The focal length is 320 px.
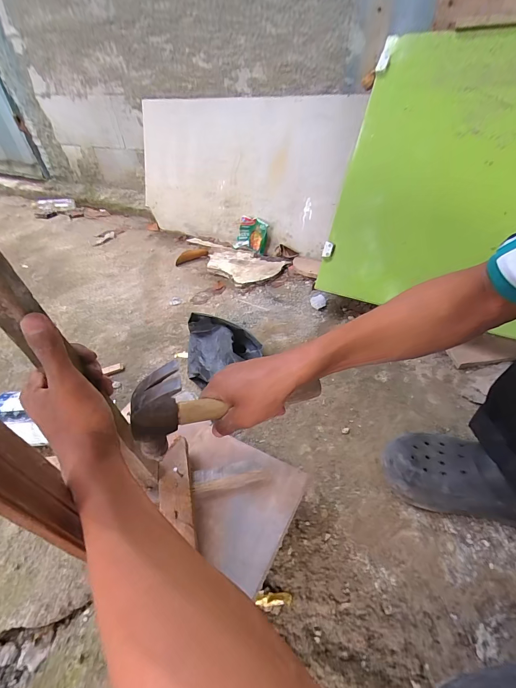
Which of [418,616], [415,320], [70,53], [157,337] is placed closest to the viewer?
[415,320]

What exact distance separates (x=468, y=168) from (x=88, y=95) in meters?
1.389

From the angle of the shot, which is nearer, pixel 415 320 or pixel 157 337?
pixel 415 320

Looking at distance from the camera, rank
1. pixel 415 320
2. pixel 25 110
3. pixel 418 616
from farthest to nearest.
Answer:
pixel 25 110
pixel 418 616
pixel 415 320

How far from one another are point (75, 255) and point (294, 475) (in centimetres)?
122.5

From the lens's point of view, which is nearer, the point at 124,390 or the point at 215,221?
the point at 124,390

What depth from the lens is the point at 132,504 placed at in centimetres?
21.6

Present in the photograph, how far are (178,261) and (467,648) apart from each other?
1.141 m

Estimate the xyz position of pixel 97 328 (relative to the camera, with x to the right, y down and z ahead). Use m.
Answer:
(-0.461, -0.045, 0.910)

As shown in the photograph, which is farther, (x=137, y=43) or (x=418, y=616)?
(x=137, y=43)

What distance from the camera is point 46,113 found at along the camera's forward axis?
1.407 m

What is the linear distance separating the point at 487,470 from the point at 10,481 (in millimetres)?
556

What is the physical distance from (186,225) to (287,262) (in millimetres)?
504

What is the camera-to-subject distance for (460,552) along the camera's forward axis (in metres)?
0.461

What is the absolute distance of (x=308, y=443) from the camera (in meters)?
0.608

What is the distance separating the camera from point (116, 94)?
1188 mm

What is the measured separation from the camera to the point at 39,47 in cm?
117.7

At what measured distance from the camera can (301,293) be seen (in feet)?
3.171

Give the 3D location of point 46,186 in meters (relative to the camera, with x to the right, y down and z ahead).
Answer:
(-1.137, -0.850, 1.705)

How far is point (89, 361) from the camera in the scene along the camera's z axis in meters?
0.310

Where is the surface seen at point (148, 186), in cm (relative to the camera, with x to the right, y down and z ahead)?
(-44.5, -64.4, 129.1)

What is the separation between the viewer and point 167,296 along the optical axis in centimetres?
101.1

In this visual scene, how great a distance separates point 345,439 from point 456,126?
0.692m
